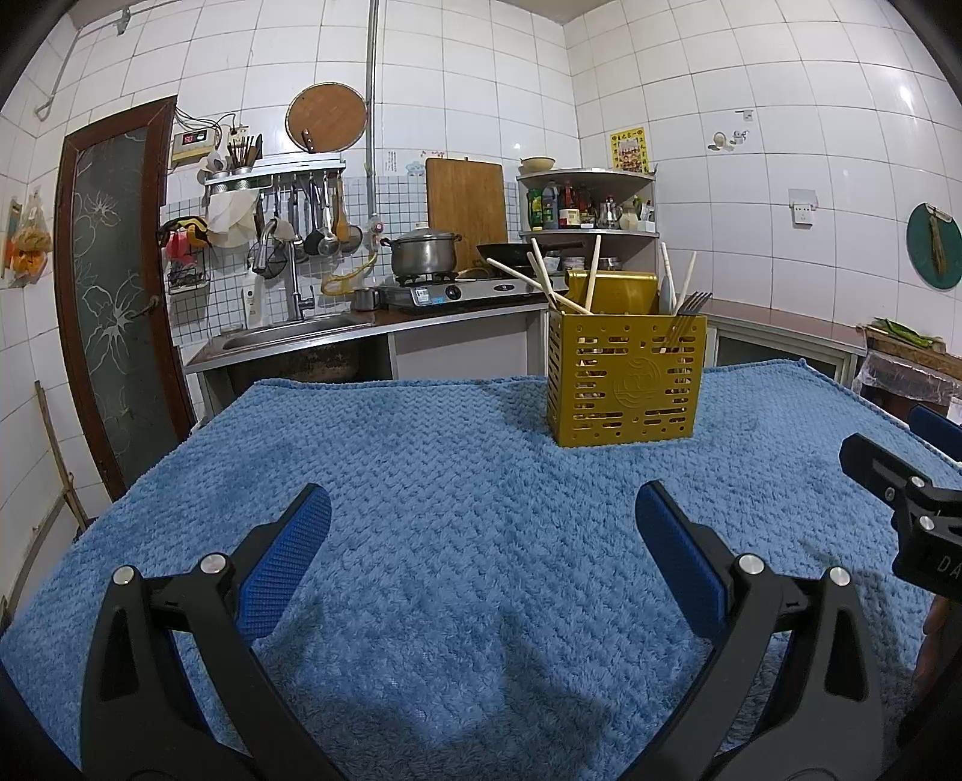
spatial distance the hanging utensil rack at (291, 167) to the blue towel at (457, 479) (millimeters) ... 1430
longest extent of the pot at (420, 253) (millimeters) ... 234
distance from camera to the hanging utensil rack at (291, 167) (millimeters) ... 1132
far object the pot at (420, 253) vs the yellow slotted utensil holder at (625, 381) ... pot
